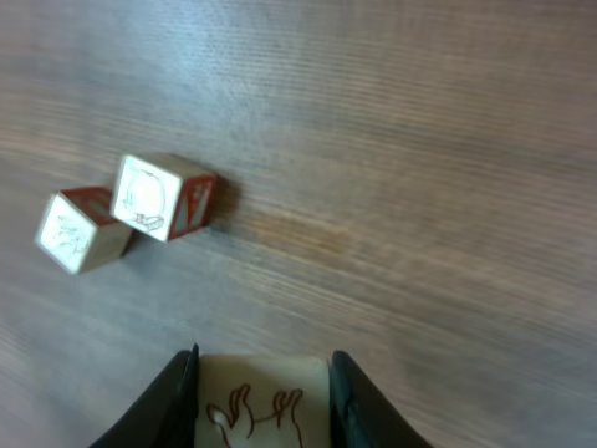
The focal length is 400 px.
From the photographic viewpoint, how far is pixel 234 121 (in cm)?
17.8

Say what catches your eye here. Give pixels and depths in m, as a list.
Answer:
- pale letter cube [263, 411]: 0.086 m

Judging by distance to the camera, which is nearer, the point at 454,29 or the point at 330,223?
the point at 454,29

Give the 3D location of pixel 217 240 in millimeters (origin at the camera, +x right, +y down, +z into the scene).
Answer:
(-40, 8, 193)

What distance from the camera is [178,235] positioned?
6.94 inches

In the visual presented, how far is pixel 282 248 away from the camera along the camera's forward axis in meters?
0.18

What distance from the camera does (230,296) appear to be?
0.20 m

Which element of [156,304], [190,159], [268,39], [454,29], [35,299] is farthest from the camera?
[35,299]

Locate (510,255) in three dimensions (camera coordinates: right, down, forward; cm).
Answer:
(7.8, 1.2, 15.5)

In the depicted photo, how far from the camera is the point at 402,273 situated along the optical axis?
169 mm

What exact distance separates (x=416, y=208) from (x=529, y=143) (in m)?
0.04

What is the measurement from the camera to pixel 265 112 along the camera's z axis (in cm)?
17.3

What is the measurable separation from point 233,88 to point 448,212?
103mm

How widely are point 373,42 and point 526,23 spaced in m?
0.05

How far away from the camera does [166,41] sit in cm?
18.1

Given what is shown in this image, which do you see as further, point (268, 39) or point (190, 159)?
point (190, 159)

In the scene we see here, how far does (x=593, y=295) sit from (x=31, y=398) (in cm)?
32.6

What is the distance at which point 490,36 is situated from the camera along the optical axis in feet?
0.47
